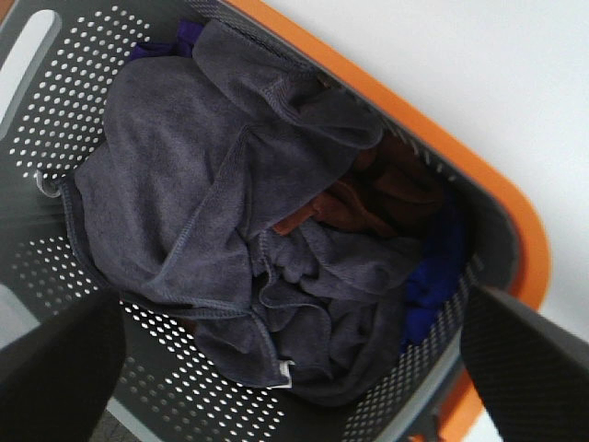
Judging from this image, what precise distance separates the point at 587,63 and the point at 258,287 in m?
0.313

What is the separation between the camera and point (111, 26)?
1.236 ft

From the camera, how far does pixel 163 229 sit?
1.207 feet

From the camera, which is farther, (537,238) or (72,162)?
(72,162)

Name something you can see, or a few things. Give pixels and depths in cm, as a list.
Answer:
- towel (184,176): 36.0 cm

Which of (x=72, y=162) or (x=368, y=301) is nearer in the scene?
(x=368, y=301)

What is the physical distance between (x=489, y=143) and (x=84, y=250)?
0.363 m

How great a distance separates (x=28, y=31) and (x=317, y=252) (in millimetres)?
265

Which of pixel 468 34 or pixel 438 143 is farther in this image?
pixel 468 34

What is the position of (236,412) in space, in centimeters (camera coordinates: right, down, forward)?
(-4.4, 16.5, 35.7)

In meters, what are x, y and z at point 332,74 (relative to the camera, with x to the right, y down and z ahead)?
(0.020, -0.063, 0.225)

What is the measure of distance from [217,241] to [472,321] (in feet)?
0.722

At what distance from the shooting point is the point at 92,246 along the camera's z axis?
401mm

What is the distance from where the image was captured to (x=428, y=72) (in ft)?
1.291

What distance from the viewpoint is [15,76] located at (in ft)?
1.138

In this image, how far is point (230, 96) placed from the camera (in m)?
0.330

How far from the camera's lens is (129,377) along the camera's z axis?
33.2 cm

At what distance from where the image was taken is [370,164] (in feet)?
1.111
